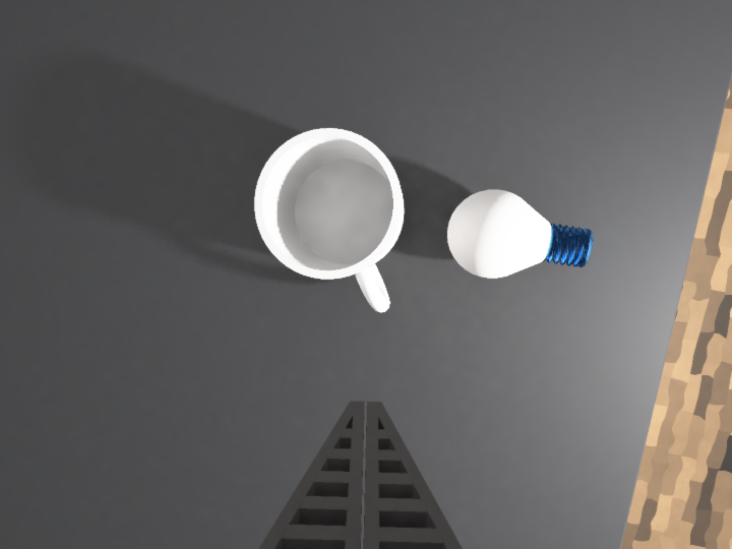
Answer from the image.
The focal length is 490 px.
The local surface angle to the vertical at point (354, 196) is 90 deg.
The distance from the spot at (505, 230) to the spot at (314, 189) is 14.2 cm.
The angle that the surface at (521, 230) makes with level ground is 29 deg.
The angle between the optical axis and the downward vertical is 7 deg.
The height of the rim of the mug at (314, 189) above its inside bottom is 6.8 cm.
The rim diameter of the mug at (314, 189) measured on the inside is 7.8 cm.
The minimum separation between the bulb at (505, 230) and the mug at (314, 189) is 3.0 cm.
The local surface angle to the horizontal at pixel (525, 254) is 42 deg.
